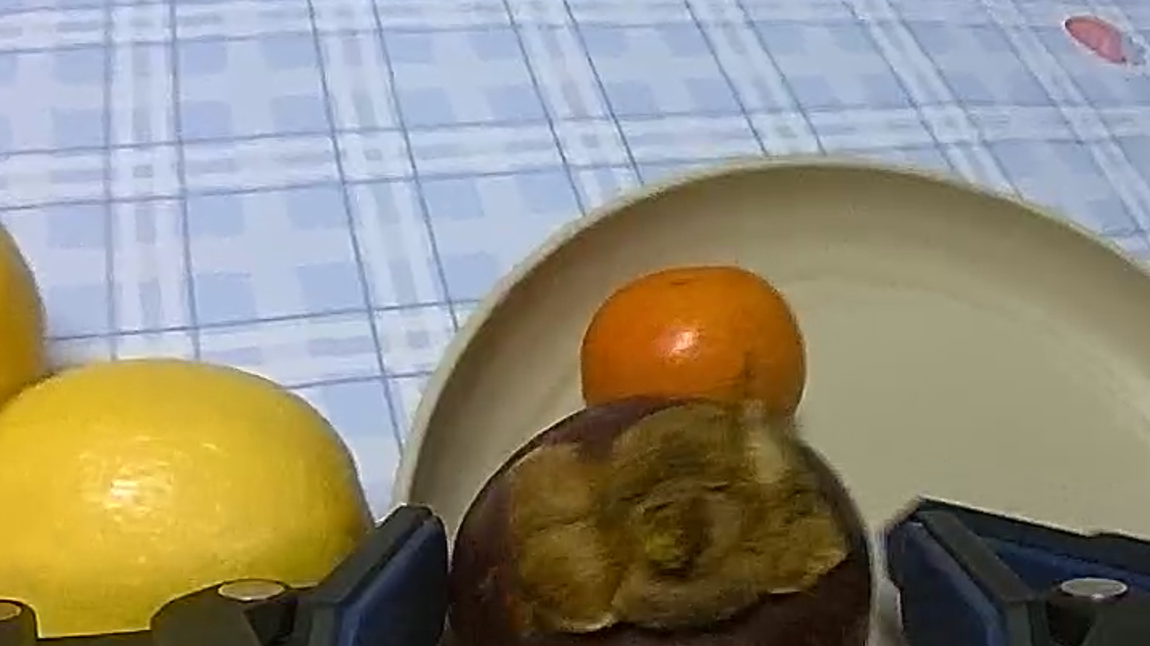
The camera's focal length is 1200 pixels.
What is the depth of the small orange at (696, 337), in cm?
20.4
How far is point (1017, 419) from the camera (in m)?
0.241
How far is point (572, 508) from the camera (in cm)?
13.9
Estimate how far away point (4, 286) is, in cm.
15.9
